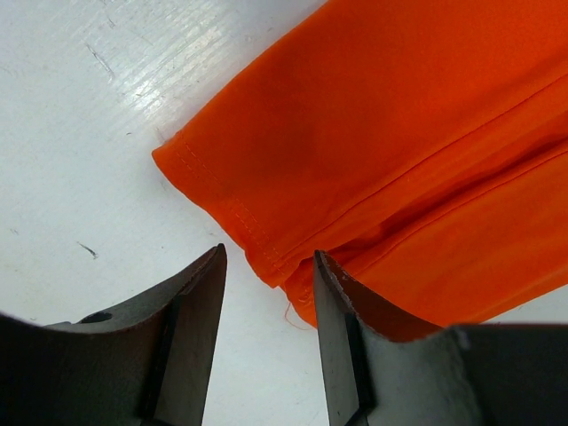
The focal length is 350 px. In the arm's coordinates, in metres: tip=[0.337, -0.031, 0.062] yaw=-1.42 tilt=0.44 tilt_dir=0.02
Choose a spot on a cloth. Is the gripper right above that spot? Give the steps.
Cloth: at (393, 139)
Going straight down, the gripper lands at: (267, 219)
Offset right in the image ≈ 0.063 m
Offset up in the image ≈ 0.041 m
Image right, in the arm's axes = (cos(yaw), sin(yaw)) = (cos(-1.42), sin(-1.42)) = (0.150, -0.989)
Image up, in the arm's axes = (-sin(yaw), cos(yaw)) = (0.989, 0.150)
Move = offset right · image right + offset up · image up = 0.063 · (0.150, -0.989) + 0.041 · (0.989, 0.150) = (0.050, -0.056) m
Goal = tip + move = (0.337, -0.031) + (0.050, -0.056) = (0.387, -0.087) m
Distance to move = √(0.050² + (-0.056)²) = 0.075 m
Lined up (within 0.02 m)? 0.075 ≥ 0.02, so no
